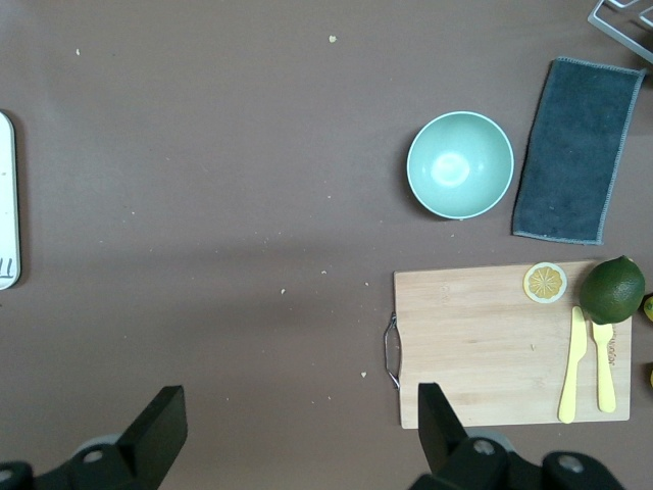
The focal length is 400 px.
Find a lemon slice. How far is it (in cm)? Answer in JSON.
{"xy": [545, 280], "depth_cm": 54.2}
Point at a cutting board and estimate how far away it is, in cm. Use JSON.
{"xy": [474, 336], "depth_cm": 55.9}
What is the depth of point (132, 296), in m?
0.589
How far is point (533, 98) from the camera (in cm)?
53.1
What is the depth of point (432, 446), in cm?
12.9
